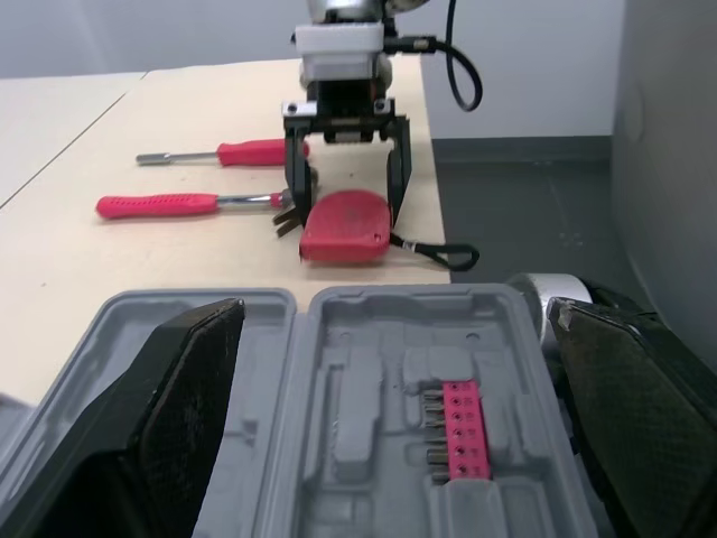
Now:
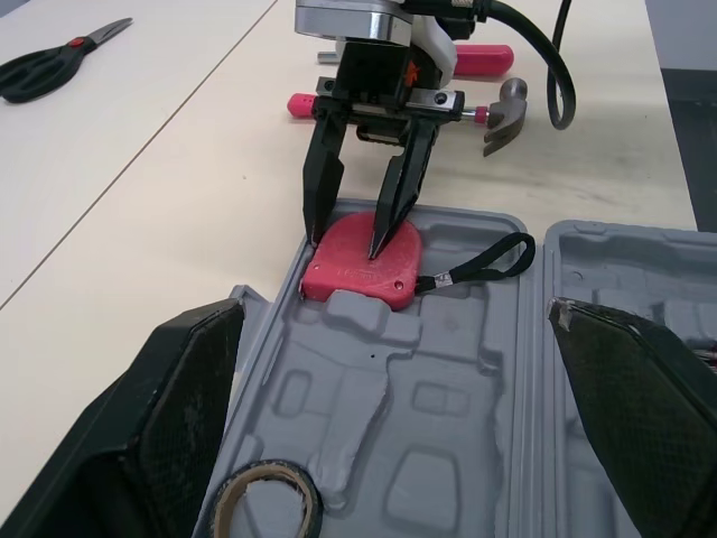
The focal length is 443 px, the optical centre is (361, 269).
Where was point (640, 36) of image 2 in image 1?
[417, 122]
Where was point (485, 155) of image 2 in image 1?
[280, 235]
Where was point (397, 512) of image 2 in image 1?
out of view
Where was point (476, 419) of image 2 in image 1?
[235, 497]
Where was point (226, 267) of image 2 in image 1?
[5, 382]
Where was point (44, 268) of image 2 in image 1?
out of view
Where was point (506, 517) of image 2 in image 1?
out of view
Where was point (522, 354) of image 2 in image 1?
[279, 422]
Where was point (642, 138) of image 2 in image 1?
[414, 206]
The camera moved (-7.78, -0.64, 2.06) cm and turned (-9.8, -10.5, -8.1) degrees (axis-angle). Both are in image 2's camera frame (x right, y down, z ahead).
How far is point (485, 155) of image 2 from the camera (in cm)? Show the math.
Same point in image 1: (280, 235)
Lens distortion: small
Without the rotation = (280, 235) rotated by (9.8, 10.5, 8.1) degrees = (372, 153)
Parallax in x = 372 - 485 = -113 px
Pixels from centre = 372 - 361 = 11 px
Depth = (focal length * move right - pixels from centre * move ahead) / parallax = (443 * (-7.78) - 11 * 2.06) / (-113) = (-3446.54 - 22.66) / (-113) = -3469.2 / (-113) = 30.7 cm
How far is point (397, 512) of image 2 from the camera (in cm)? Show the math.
Same point in image 1: out of view, so can't triangulate
Depth by eye ~ 16.9 cm
